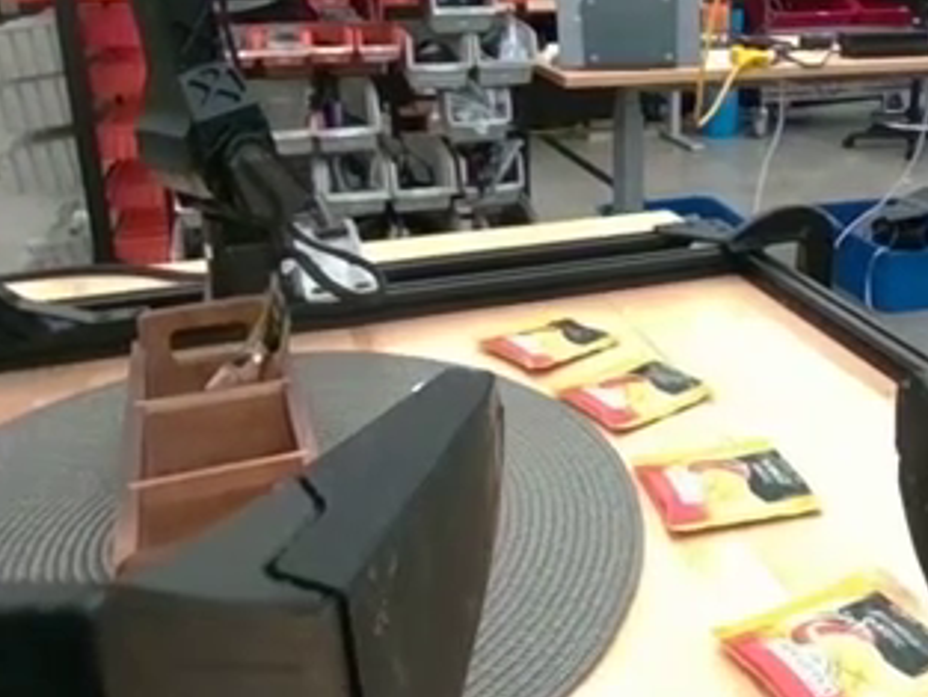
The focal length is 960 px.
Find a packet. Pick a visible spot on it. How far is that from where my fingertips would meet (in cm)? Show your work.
Where the fingertips would meet: at (699, 388), depth ≈ 10.9 cm
Packet: at (716, 487), depth ≈ 46.3 cm
Ahead = object depth - fingertip depth = 46.3 - 10.9 = 35.4 cm
Right of the fingertips ≈ 4.2 cm
Down from the fingertips ≈ 10.9 cm
Straight-line distance = √(ahead² + right² + down²) = √(35.4² + 4.2² + 10.9²) = 37.3 cm
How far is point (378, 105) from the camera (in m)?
2.206
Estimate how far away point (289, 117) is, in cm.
212.5
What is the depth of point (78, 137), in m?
2.361
